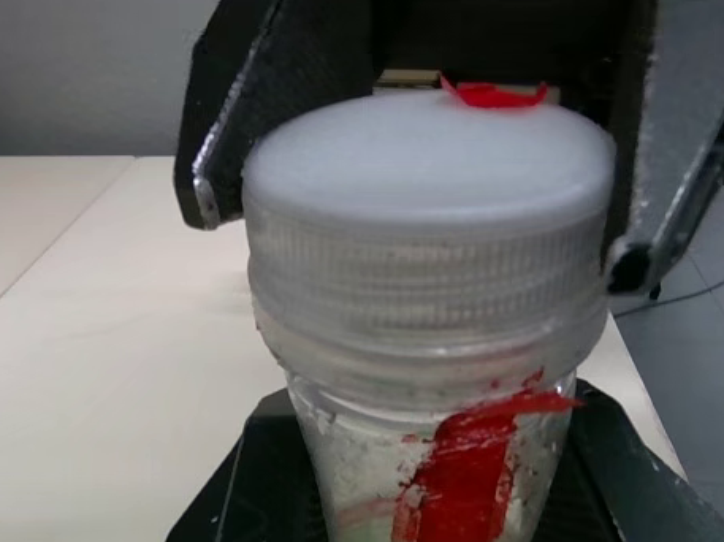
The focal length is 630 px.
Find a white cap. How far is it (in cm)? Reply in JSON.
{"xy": [393, 257], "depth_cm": 5.1}
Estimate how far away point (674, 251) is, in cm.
5.5
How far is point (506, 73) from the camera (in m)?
0.106
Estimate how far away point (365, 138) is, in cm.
6.1
